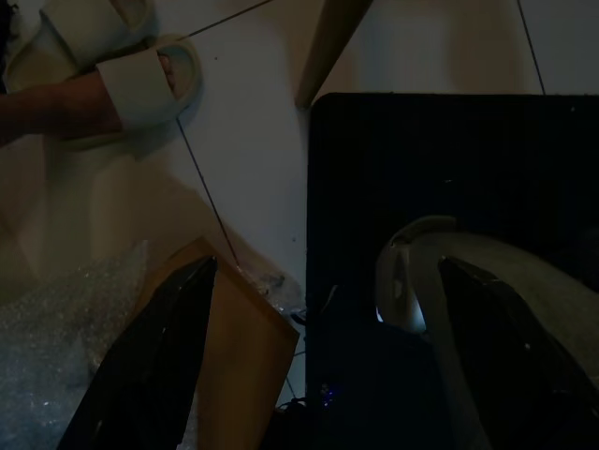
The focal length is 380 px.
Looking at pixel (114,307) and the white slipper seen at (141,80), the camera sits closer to pixel (114,307).
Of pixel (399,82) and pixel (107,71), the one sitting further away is pixel (399,82).
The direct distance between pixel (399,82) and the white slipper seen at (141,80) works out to 41 cm.
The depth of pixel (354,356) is 69 cm.
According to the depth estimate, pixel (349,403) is 70 cm from the camera.
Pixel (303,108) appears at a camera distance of 65 cm.
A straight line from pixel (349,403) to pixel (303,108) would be 54 cm long.
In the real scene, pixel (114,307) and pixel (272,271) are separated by 33 cm, point to point.
